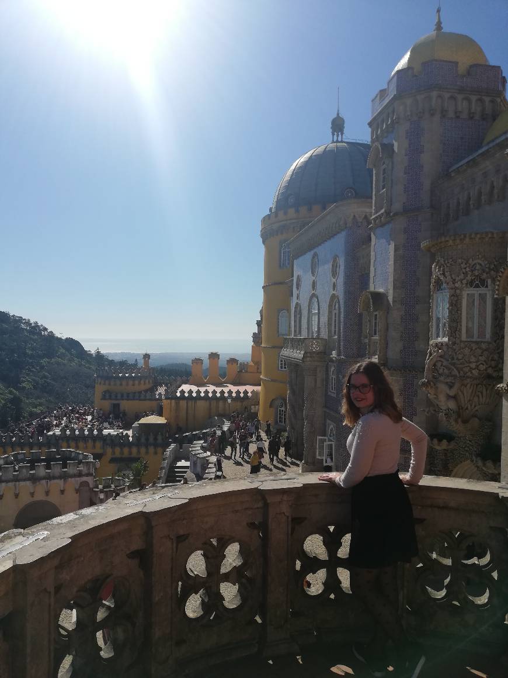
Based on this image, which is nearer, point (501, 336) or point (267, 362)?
point (501, 336)

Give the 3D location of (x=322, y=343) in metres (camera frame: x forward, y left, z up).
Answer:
(21.20, -3.01, -0.19)

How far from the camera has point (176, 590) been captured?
3234 millimetres

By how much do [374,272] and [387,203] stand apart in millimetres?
2225

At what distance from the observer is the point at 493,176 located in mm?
11195

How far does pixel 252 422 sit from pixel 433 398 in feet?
74.2

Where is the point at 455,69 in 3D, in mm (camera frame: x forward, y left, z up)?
(13477, -5623, 7511)

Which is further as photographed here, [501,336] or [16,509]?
[16,509]

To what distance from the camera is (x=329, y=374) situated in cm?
2119

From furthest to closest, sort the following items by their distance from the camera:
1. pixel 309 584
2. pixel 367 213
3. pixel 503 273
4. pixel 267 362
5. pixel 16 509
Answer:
pixel 267 362, pixel 16 509, pixel 367 213, pixel 503 273, pixel 309 584

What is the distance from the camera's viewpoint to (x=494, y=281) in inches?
401

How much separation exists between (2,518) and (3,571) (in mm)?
25957

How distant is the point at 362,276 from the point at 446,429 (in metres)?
7.70

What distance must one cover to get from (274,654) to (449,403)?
28.1 feet

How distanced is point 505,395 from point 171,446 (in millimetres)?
22996

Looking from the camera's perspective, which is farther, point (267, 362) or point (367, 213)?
point (267, 362)

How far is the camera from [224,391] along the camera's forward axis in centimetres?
4178

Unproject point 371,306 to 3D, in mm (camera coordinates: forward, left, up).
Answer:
(14656, -3549, 982)

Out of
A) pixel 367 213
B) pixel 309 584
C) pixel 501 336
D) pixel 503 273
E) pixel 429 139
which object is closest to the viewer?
pixel 309 584

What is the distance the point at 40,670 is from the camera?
7.98ft

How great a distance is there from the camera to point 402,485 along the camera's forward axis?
3211 mm

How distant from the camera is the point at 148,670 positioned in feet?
10.1

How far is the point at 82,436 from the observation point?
34.5m
